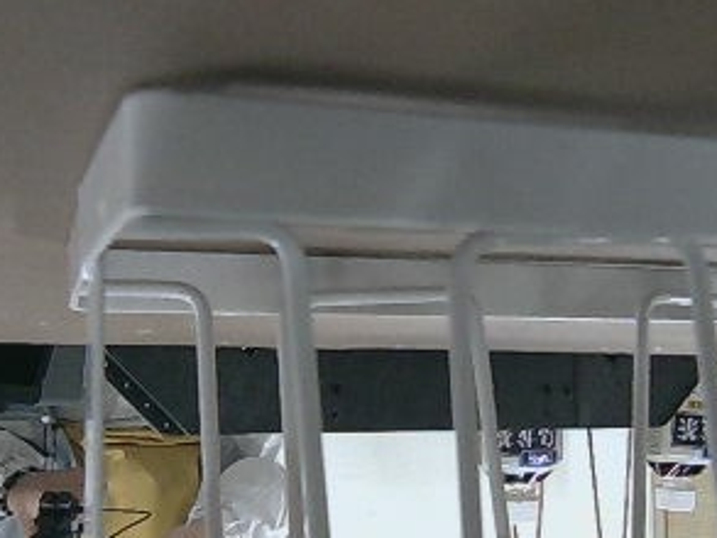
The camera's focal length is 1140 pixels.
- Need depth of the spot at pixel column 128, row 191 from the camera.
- 131mm
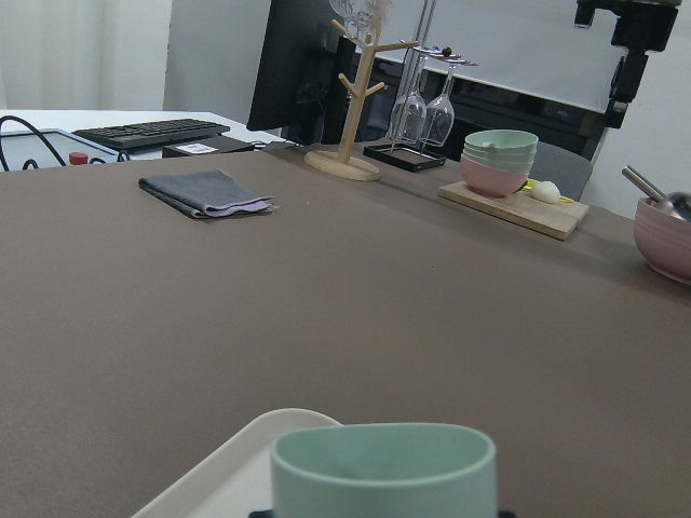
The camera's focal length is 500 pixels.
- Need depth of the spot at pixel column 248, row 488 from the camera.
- 253mm
